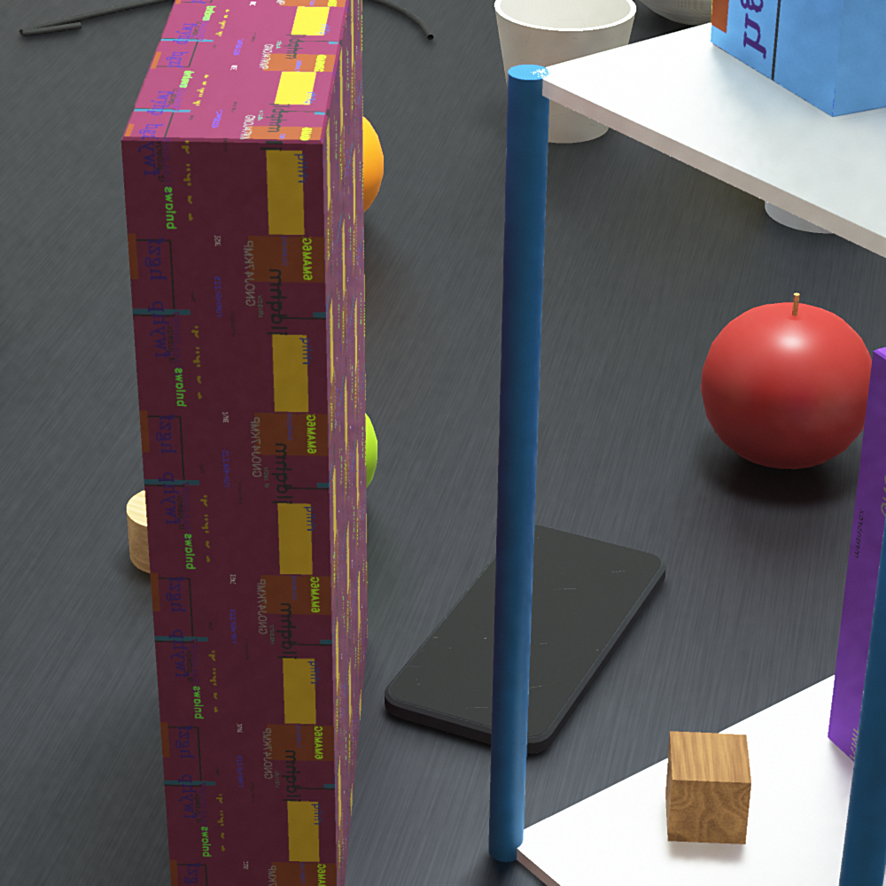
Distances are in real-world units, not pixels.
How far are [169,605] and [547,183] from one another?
67.6 centimetres

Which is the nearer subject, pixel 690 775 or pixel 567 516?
pixel 690 775

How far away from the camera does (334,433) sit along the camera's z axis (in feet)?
2.24

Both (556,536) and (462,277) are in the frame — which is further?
(462,277)

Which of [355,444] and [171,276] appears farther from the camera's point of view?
[355,444]

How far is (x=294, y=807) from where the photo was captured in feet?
2.38

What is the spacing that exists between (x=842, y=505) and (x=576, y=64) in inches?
15.71

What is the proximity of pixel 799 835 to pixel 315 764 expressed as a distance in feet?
0.64

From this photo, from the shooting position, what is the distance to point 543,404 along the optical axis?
108.6 cm

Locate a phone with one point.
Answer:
(564, 639)

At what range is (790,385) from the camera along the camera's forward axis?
99.0 cm

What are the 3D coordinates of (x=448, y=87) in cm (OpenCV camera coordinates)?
(0.4, -22.9, 144.7)

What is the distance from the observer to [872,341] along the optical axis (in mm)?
1146

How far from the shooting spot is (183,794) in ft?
2.37

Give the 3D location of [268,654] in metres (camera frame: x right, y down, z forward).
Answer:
(-0.054, 0.065, 0.694)

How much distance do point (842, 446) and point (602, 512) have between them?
0.11 m

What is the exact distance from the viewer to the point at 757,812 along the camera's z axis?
0.81 metres

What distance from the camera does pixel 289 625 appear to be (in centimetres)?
68.8
